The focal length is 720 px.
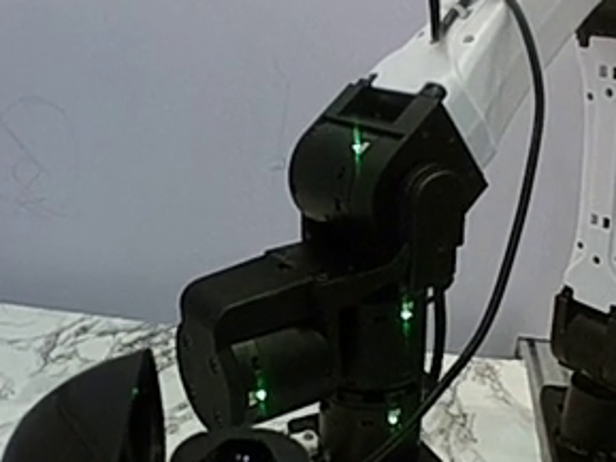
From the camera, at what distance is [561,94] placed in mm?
690

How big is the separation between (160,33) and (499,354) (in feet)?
1.687

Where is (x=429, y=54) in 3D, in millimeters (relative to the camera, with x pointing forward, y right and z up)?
(338, 59, 85)

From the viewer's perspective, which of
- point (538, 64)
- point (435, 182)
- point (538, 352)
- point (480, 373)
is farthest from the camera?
point (538, 352)

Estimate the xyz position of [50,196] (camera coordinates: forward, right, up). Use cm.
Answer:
(83.3, -31.2, 4.3)

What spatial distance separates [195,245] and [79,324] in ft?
0.521

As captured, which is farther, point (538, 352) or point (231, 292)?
point (538, 352)

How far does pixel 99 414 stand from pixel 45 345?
0.690 meters

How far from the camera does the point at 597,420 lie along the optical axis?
525 mm

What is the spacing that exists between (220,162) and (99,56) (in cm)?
18.5

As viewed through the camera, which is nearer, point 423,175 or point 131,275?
point 423,175

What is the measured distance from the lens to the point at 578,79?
26.82 inches

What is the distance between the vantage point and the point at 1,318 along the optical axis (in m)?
0.773

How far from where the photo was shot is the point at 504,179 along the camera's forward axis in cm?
72.8

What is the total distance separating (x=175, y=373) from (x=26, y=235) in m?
0.314

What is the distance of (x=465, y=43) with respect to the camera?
1.079 feet

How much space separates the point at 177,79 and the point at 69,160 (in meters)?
0.170

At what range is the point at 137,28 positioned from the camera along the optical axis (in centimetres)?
75.4

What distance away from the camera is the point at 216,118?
76.6 centimetres

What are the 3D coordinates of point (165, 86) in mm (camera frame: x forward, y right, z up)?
(767, -155, 159)

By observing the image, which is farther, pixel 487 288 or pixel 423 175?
pixel 487 288

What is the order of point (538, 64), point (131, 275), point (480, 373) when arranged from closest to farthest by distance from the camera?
point (538, 64)
point (480, 373)
point (131, 275)

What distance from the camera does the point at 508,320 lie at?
770 millimetres
